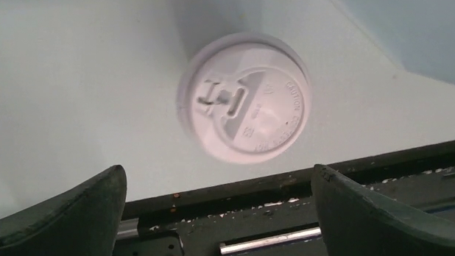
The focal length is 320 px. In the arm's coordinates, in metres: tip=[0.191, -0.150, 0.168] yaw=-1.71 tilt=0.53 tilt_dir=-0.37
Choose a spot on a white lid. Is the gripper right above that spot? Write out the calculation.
White lid: at (244, 92)
Where the gripper would land: (208, 131)
Offset right in the image ≈ 0.024 m
Offset up in the image ≈ 0.024 m
Image right, in the arm's axes = (cos(yaw), sin(yaw)) = (cos(-1.71), sin(-1.71)) = (-0.139, -0.990)
Image up, in the arm's axes = (-sin(yaw), cos(yaw)) = (0.990, -0.139)
Move = offset right × image right + offset up × image up = 0.024 × (-0.139, -0.990) + 0.024 × (0.990, -0.139) = (0.020, -0.027) m
New position = tip + move = (0.191, -0.150) + (0.020, -0.027) = (0.211, -0.177) m
Length of the move = √(0.020² + (-0.027)²) = 0.034 m
Lined up (within 0.02 m)? 0.034 ≥ 0.02, so no
